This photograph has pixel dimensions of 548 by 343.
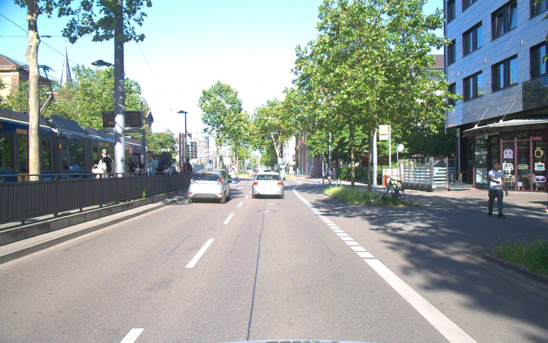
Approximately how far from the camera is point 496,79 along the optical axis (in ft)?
91.8

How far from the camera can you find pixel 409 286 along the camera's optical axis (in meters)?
6.33

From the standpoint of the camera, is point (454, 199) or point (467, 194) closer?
point (454, 199)

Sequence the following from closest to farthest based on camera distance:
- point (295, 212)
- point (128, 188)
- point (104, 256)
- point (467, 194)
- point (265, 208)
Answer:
1. point (104, 256)
2. point (128, 188)
3. point (295, 212)
4. point (265, 208)
5. point (467, 194)

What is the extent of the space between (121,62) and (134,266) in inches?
415

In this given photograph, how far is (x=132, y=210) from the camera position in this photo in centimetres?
1588

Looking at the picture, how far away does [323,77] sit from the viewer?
23.5m

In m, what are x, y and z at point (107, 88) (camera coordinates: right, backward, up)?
(-18.93, -50.97, 8.48)

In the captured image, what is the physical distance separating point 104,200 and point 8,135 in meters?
4.66

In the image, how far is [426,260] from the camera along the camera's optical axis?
818cm

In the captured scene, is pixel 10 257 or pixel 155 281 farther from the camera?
pixel 10 257

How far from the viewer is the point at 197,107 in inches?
2214

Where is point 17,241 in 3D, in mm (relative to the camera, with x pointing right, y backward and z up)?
(-4848, -8566, -1286)

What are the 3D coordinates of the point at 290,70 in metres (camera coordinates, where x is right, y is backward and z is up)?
(0.77, -29.67, 6.01)

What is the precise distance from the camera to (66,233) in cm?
1012

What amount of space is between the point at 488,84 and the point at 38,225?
88.1 feet

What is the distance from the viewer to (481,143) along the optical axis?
93.0 feet

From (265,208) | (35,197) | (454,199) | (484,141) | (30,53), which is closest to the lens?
(35,197)

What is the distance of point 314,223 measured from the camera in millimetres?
13781

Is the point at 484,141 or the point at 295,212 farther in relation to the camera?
the point at 484,141

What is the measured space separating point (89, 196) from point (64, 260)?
492cm

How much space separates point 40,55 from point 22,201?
428cm

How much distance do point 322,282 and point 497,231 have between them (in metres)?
6.65
